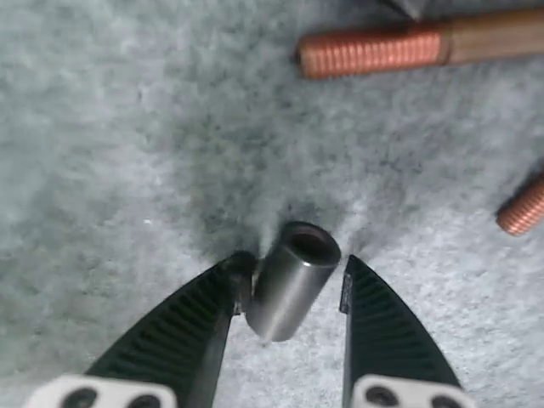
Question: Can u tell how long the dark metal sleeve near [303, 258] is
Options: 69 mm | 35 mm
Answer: 35 mm

